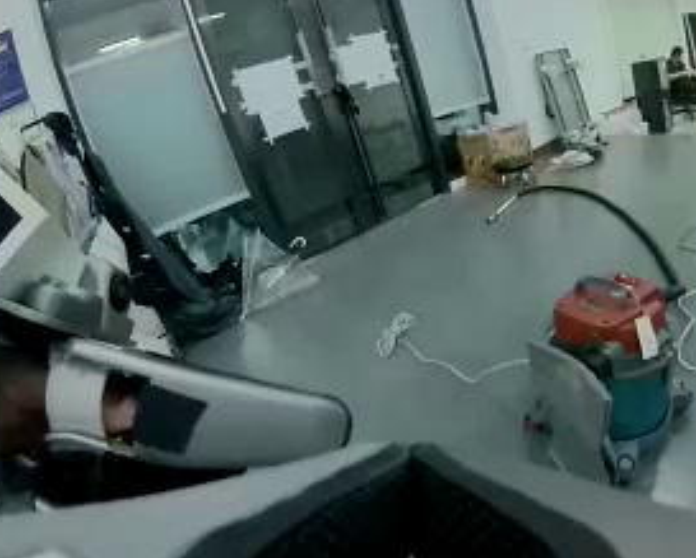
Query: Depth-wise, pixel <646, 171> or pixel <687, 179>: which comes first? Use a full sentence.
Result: When pixel <646, 171> and pixel <687, 179> are compared by distance to the camera, the closer is pixel <687, 179>.
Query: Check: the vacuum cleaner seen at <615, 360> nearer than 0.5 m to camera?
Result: no
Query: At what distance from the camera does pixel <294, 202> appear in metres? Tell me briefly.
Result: The picture puts pixel <294, 202> at a depth of 2.93 m.
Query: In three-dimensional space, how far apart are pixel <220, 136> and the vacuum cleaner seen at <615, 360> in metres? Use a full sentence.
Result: The direct distance between pixel <220, 136> and the vacuum cleaner seen at <615, 360> works out to 2.73 m.
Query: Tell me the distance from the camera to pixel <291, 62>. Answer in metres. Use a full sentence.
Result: Relative to the camera, pixel <291, 62> sits at a depth of 2.66 m.
